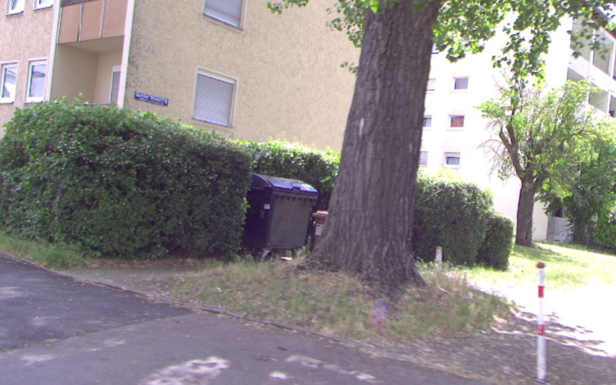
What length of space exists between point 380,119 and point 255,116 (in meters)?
11.7

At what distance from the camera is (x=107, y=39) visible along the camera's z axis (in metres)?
16.5

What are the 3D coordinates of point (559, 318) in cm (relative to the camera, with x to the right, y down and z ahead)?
(356, 171, 795)

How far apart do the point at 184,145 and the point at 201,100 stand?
8426 mm

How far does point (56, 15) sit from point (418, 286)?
49.3 ft

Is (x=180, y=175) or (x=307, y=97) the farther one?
(x=307, y=97)

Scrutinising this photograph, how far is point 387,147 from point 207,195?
3358mm

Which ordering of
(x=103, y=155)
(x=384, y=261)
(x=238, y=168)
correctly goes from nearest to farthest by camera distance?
(x=384, y=261)
(x=103, y=155)
(x=238, y=168)

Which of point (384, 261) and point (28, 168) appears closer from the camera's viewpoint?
point (384, 261)

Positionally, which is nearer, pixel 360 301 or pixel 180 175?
pixel 360 301

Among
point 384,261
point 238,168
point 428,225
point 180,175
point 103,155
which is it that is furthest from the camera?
point 428,225

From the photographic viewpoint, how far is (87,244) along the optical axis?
27.6ft

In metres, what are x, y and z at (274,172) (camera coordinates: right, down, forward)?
(-0.66, -0.42, 12.82)

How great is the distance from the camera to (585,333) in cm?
718

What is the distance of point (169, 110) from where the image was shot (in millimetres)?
16412

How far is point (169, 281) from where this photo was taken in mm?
7001

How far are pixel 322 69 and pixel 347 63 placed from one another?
466 inches

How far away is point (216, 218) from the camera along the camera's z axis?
952 cm

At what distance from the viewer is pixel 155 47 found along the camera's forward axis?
16.0 m

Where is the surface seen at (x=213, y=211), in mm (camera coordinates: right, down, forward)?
(-1454, 292, 9704)

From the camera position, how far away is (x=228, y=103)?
1789cm

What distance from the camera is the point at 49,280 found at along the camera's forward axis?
23.9 ft

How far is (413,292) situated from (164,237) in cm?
414
